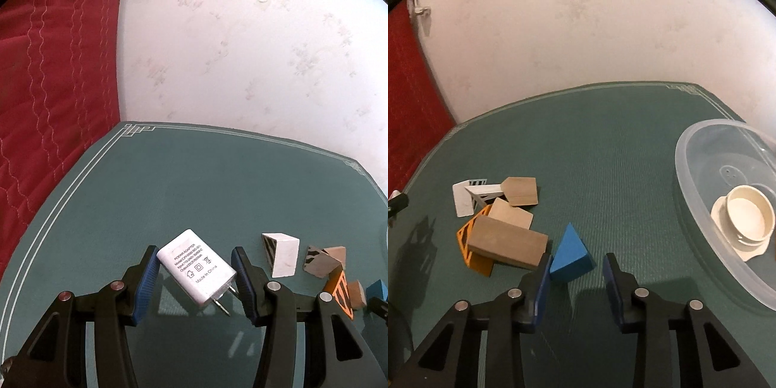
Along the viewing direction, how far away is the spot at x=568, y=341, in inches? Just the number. 3.6
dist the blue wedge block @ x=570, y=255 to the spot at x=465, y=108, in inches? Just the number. 26.1
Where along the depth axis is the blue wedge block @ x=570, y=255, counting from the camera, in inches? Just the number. 4.2
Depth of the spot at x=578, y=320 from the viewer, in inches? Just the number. 4.0
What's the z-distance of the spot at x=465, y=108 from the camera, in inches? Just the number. 19.8
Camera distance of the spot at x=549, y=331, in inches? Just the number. 3.8
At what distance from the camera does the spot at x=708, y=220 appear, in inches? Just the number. 3.7
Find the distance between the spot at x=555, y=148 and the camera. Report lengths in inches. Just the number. 9.4
